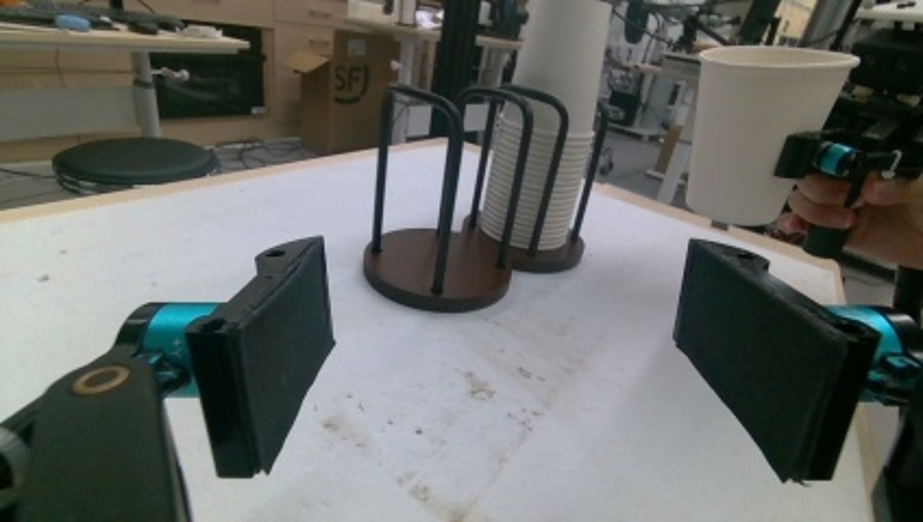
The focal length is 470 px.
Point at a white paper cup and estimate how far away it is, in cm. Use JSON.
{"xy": [771, 88], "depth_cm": 23.6}
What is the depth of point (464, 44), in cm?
150.1
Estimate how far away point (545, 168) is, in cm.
35.1
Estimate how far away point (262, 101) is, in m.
2.773
